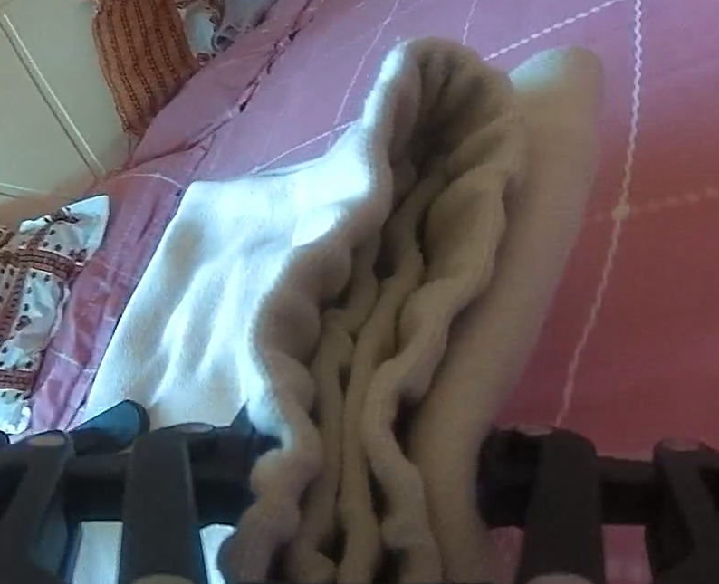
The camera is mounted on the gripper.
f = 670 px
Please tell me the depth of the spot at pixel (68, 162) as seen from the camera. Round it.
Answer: approximately 122 cm
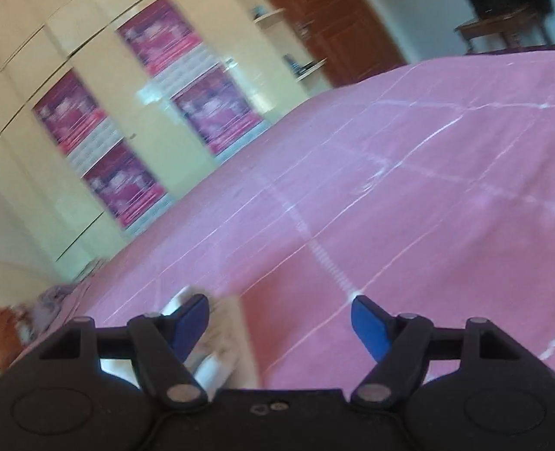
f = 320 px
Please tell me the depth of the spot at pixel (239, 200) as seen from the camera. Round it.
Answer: approximately 68 cm
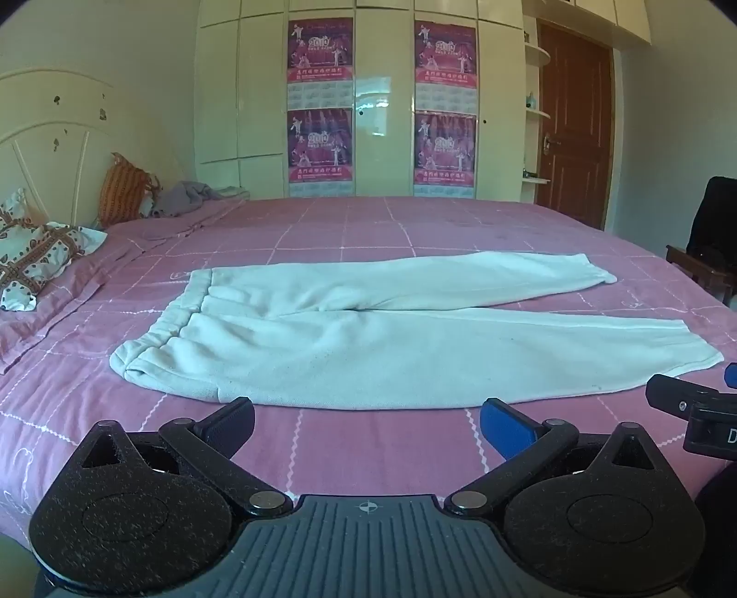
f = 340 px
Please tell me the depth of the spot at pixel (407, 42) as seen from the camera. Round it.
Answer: approximately 156 cm
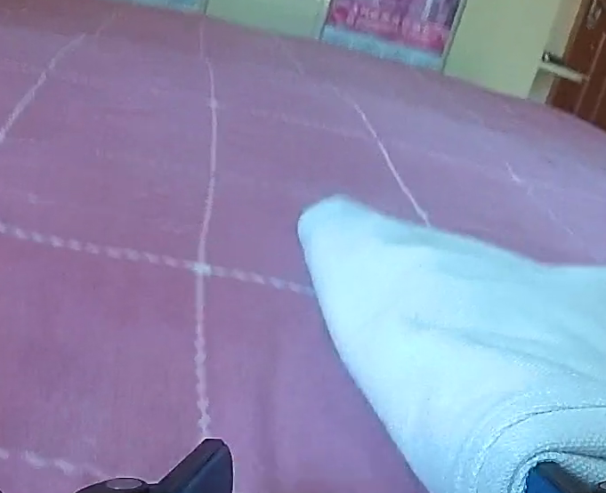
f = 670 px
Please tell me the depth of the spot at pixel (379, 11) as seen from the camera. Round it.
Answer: approximately 193 cm
